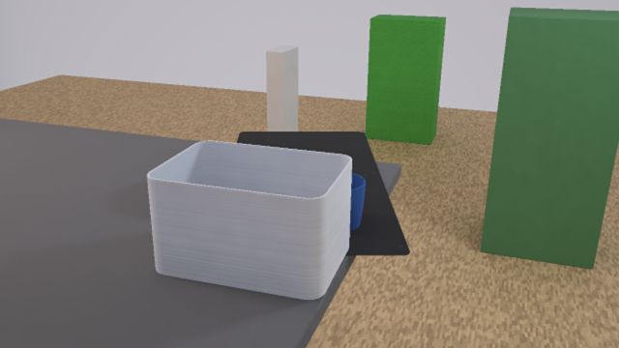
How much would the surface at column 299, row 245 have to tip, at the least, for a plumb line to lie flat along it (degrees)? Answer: 0
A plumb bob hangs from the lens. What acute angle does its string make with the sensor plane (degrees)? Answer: 21
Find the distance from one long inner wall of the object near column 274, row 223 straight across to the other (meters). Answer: 0.177
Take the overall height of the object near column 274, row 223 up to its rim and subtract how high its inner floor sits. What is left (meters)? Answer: 0.142
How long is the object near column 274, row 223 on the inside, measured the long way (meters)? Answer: 0.249
